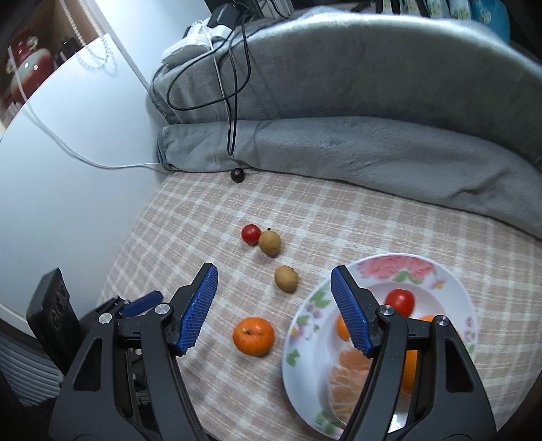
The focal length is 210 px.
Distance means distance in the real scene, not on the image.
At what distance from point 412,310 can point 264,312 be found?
0.495 feet

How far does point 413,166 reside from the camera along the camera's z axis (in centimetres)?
20.1

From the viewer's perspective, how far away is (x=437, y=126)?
0.172 metres

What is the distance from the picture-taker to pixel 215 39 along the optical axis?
0.876 feet

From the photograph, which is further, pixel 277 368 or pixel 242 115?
pixel 242 115

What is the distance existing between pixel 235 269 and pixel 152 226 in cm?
22.5

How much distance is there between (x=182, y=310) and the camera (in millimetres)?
74

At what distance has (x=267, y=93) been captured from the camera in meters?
0.263

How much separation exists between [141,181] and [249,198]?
0.976 ft

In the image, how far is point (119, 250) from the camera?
0.371 metres

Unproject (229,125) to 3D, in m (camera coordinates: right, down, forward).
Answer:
(-0.074, -0.151, 0.329)

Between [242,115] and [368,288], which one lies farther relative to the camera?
[242,115]

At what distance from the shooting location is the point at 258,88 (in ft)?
0.856

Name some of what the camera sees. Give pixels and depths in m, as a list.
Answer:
- plate (304, 325): 0.161 m

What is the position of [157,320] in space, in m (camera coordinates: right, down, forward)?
(-0.045, 0.041, 0.065)

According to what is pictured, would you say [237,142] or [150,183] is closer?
[237,142]

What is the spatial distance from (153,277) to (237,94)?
1.051ft

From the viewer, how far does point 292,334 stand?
0.156 meters
